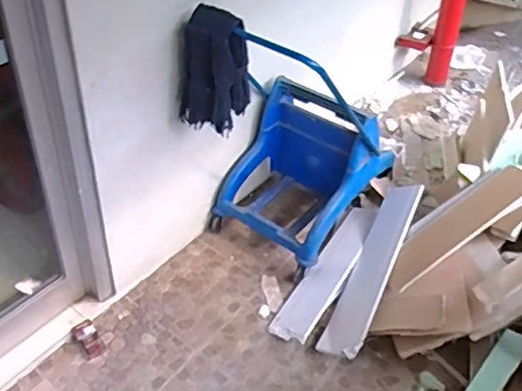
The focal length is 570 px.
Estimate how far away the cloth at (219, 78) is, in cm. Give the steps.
Edges: (222, 9), (215, 131)
Real size ≈ 34.3 cm
Apparent size = √((222 − 215)² + (131 − 9)²) = 122 px
Depth = focal length × real size ÷ apparent size = 570 × 34.3 ÷ 122 = 160.3 cm
